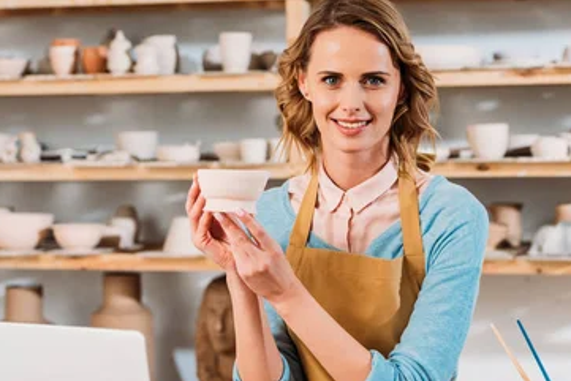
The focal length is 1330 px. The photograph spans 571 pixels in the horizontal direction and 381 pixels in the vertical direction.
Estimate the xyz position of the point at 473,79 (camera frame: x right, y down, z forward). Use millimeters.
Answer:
(604, -355, 4254)

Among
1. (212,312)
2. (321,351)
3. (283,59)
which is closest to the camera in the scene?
(321,351)

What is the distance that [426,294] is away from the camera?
94.3 inches

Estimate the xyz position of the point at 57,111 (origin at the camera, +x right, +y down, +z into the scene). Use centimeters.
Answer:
(-86, -30, 507)

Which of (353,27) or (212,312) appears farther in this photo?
(212,312)

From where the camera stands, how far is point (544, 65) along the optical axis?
4222 millimetres

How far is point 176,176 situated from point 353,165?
6.49ft

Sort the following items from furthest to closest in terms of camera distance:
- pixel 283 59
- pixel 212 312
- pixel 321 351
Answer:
1. pixel 212 312
2. pixel 283 59
3. pixel 321 351

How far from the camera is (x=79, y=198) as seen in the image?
199 inches

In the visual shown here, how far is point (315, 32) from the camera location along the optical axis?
2546 millimetres

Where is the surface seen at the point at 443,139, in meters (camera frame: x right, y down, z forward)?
(0.56, -0.18, 4.68)

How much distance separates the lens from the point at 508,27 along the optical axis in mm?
4626

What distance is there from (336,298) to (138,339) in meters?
0.89

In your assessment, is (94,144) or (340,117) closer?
(340,117)

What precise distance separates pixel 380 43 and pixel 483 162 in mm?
1815

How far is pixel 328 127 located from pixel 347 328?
378 mm

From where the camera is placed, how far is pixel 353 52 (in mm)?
2480

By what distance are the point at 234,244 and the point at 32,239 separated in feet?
8.78

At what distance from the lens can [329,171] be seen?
2603mm

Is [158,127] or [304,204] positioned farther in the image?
[158,127]

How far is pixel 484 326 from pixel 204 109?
1.29 meters

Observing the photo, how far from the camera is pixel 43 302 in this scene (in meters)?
5.05

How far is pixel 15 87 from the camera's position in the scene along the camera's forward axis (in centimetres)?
466
